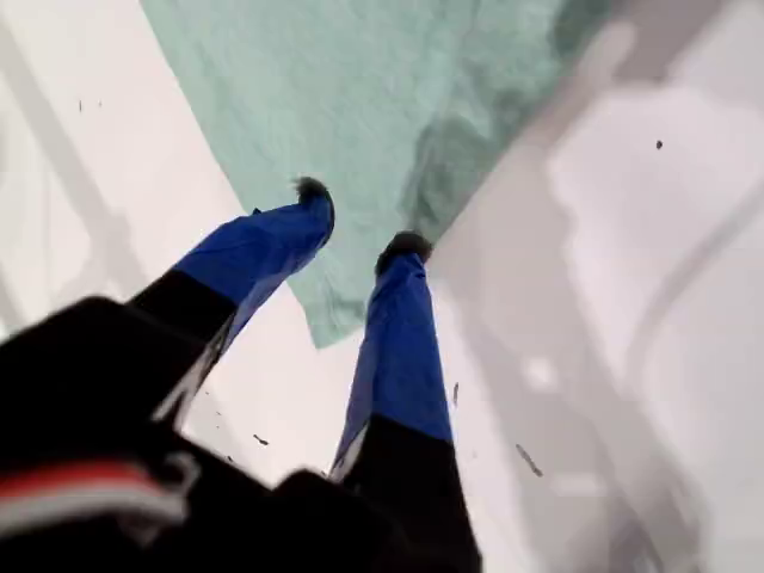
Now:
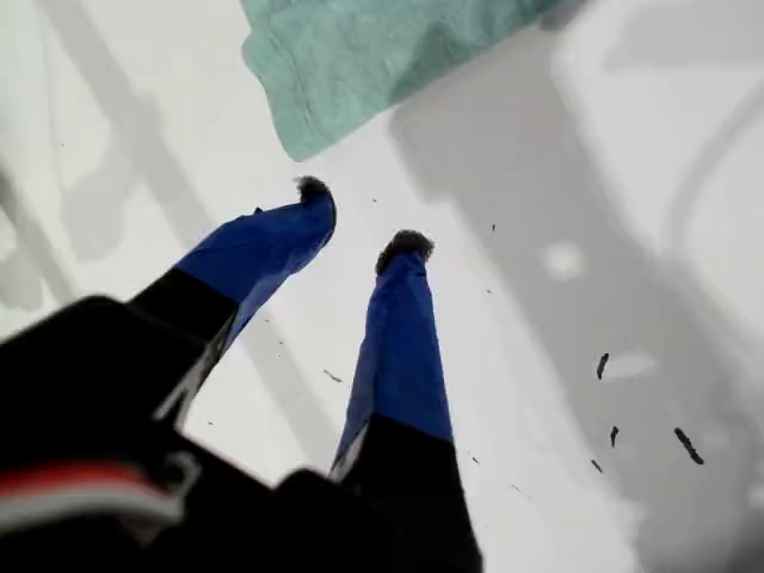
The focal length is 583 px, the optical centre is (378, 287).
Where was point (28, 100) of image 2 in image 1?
[30, 224]
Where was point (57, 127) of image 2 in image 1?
[51, 243]
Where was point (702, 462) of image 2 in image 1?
[538, 472]
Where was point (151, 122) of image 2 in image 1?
[125, 234]
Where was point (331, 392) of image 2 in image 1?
[259, 454]
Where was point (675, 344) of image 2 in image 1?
[501, 371]
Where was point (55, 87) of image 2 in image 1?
[53, 213]
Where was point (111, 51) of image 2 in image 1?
[99, 183]
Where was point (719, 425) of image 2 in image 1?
[543, 437]
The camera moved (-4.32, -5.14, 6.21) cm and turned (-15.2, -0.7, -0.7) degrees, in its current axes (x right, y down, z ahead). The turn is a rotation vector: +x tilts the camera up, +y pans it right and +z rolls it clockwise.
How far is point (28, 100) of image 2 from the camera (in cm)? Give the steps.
In image 1: (30, 224)
Lens distortion: small
Corrected for the turn = (30, 224) rotated by (15.2, 0.7, 0.7) degrees = (18, 55)
Shift in y = 55 - 100 = -45 px
Pixels from centre = 55 - 287 = -232 px
Depth = (focal length × move down - pixels from centre × move ahead) / shift = (583 × (-5.14) - (-232) × 6.21) / (-45) = (-2996.62 - (-1440.72)) / (-45) = -1555.9 / (-45) = 34.6 cm
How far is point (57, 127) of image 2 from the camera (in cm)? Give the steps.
In image 1: (51, 243)
Lens distortion: small
Corrected for the turn = (51, 243) rotated by (15.2, 0.7, 0.7) degrees = (43, 77)
Shift in y = 77 - 127 = -50 px
Pixels from centre = 77 - 287 = -210 px
Depth = (focal length × move down - pixels from centre × move ahead) / shift = (583 × (-5.14) - (-210) × 6.21) / (-50) = (-2996.62 - (-1304.1)) / (-50) = -1692.52 / (-50) = 33.9 cm
